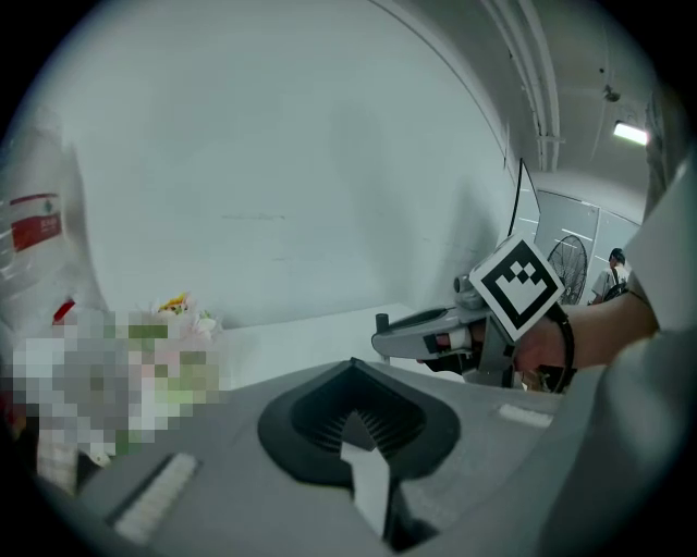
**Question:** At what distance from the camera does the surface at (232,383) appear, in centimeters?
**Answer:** 25.5

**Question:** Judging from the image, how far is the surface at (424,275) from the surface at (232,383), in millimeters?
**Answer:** 905

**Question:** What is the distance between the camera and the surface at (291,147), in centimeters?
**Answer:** 34.3

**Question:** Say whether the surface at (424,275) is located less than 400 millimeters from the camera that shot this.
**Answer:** No

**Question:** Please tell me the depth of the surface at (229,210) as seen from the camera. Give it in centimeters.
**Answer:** 32.9

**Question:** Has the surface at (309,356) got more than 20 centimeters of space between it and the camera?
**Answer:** Yes

